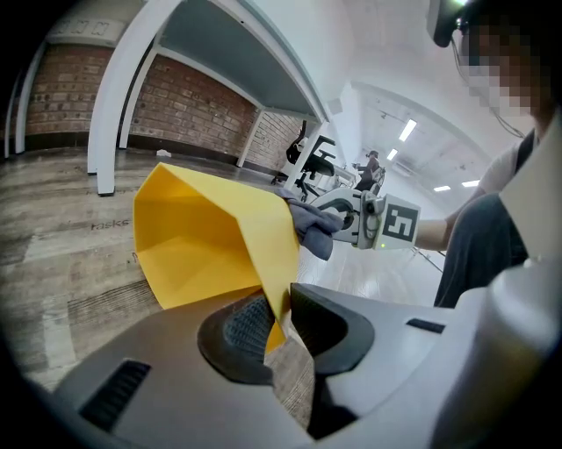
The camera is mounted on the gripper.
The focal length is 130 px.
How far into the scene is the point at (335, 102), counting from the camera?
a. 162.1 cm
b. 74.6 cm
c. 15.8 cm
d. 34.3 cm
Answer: a
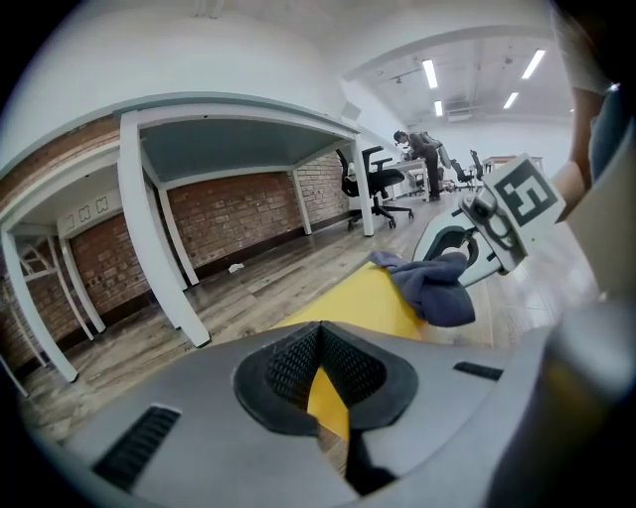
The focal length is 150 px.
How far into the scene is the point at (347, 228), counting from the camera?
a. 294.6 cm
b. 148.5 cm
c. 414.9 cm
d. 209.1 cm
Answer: b
